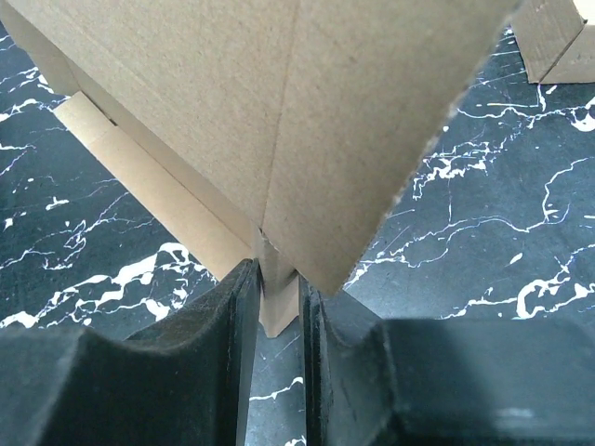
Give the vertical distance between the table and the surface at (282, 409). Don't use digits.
zero inches
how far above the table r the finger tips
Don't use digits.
three inches
